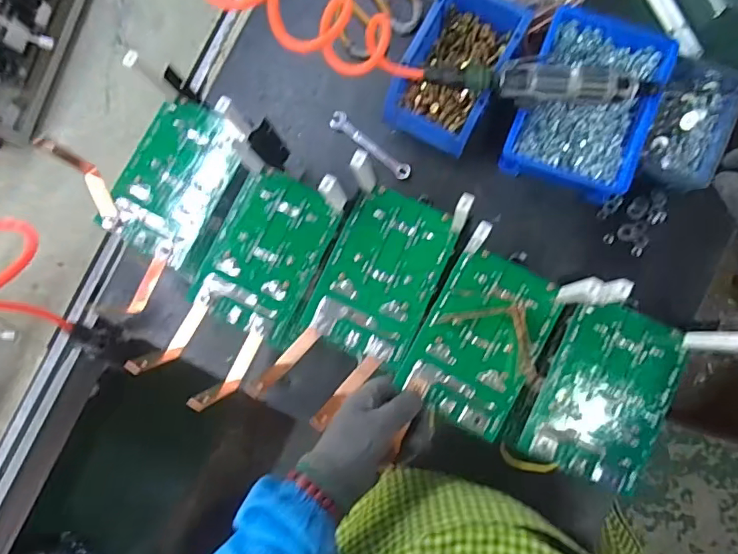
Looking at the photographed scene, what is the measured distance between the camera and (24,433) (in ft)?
2.211

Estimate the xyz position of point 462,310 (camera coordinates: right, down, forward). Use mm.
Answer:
(93, 34, 498)

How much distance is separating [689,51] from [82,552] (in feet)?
5.412

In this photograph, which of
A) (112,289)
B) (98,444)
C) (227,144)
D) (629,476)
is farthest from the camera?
(98,444)

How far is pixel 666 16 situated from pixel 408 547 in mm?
684

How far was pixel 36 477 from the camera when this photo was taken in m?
0.709

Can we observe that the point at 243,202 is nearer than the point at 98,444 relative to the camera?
Yes

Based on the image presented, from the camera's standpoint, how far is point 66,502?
133.8 centimetres

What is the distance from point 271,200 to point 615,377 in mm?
386

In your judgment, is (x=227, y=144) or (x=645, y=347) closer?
(x=645, y=347)

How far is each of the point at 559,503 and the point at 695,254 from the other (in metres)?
0.339

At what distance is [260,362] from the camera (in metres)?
0.515

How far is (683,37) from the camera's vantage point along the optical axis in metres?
0.618

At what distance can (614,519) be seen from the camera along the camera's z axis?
68.2cm

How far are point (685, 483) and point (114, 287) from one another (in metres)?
1.354

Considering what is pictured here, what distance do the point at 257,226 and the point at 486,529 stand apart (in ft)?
1.194

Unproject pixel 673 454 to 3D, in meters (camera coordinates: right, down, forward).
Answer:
(0.755, 0.440, 1.235)

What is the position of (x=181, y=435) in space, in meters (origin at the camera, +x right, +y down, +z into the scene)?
(-0.526, 0.443, 1.395)

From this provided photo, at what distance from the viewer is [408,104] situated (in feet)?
2.019

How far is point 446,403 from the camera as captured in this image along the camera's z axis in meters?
0.492

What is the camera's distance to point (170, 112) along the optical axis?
54.4 cm

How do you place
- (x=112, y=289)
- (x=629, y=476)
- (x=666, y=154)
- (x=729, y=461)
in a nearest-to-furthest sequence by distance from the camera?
(x=629, y=476)
(x=666, y=154)
(x=112, y=289)
(x=729, y=461)

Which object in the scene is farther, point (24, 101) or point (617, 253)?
point (24, 101)
